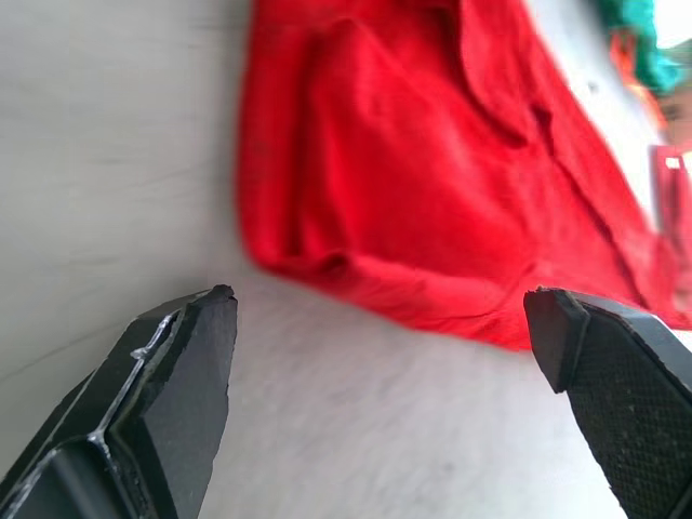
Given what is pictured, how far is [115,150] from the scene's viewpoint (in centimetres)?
9.4

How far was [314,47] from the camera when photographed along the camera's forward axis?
0.126m

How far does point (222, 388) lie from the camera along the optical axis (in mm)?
84

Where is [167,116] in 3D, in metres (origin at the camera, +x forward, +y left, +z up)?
(0.103, 0.044, 0.035)

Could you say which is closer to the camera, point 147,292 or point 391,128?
point 147,292

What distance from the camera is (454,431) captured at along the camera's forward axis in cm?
14.9

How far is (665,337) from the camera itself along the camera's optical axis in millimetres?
68

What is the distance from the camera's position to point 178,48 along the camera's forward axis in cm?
10.8

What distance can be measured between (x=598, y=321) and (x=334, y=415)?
0.073m

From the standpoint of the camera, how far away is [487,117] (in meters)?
0.205

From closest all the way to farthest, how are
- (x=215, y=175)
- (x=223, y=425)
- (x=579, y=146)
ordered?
(x=223, y=425), (x=215, y=175), (x=579, y=146)

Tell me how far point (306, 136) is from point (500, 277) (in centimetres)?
9.2

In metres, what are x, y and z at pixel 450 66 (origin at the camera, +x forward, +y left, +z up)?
(0.191, -0.048, 0.087)

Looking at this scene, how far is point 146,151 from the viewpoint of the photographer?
0.098 metres

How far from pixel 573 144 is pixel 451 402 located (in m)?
0.202

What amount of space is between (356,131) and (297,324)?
5.8 cm

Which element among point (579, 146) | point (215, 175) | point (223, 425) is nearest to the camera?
point (223, 425)

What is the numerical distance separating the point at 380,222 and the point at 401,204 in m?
0.010

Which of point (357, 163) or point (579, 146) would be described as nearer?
point (357, 163)

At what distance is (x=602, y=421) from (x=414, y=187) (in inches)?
3.30

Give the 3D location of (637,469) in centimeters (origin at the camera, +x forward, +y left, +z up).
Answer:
(6.8, -4.8, -3.4)

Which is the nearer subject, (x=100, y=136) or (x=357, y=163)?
(x=100, y=136)

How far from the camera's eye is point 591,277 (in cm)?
25.0
